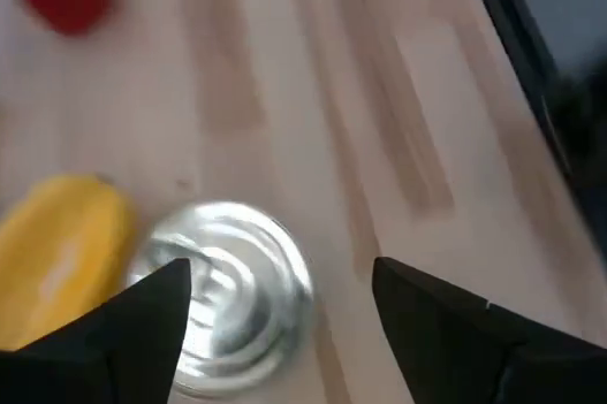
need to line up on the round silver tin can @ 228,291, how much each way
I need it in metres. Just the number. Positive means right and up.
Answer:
-0.020, -0.031
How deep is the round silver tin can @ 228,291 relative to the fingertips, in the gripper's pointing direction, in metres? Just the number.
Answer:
0.039
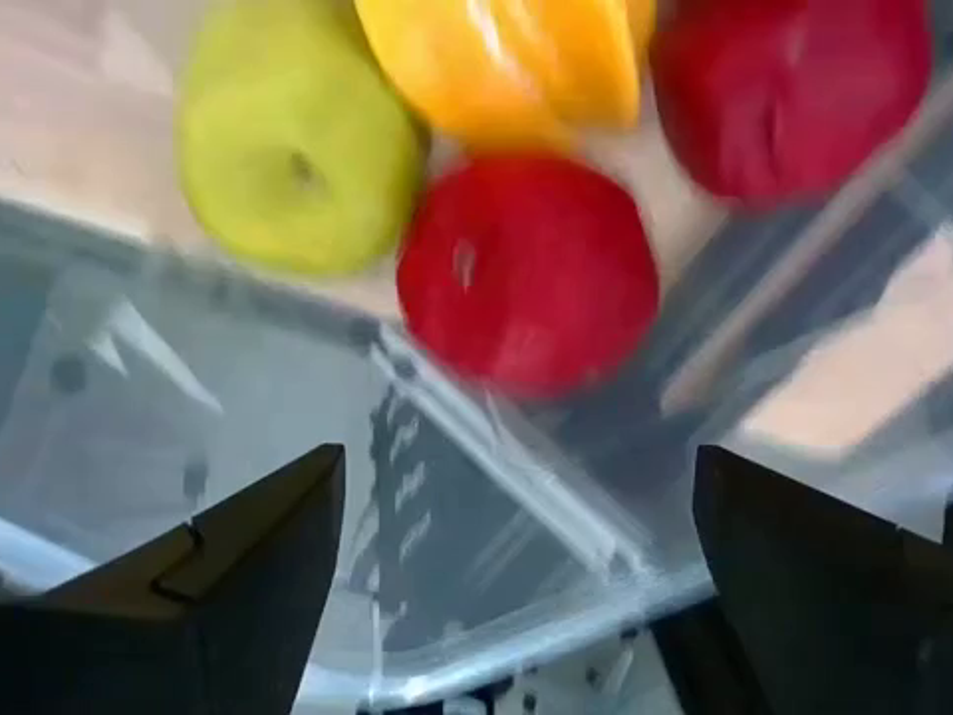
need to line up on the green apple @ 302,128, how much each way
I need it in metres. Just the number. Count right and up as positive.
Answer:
-0.047, 0.054
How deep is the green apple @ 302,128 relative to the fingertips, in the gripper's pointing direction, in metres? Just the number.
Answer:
0.060
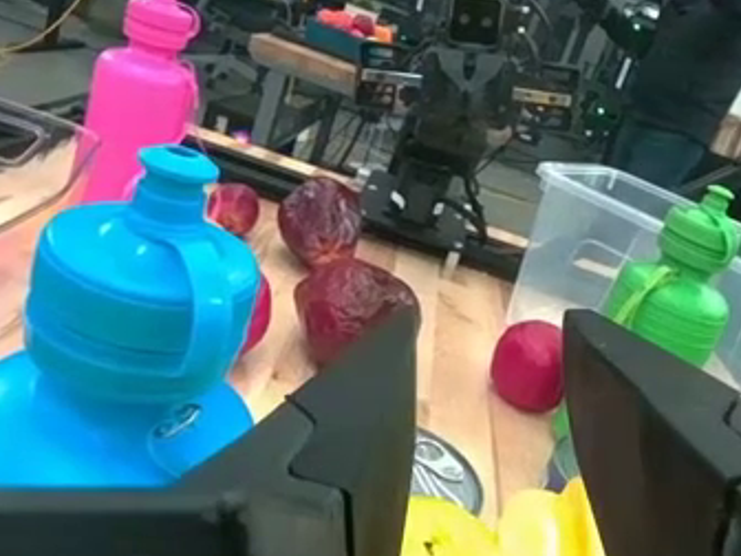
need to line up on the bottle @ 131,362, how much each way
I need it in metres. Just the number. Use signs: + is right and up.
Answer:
-0.069, -0.019
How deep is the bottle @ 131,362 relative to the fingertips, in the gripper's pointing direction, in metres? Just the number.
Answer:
0.025
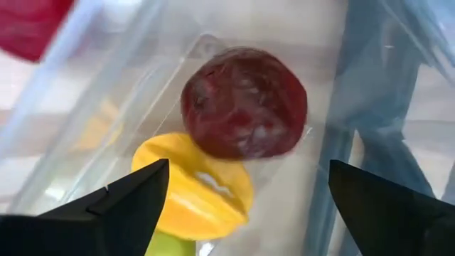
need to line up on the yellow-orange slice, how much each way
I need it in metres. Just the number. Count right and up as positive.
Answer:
-0.025, -0.044
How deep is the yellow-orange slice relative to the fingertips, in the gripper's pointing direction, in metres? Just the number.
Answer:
0.038
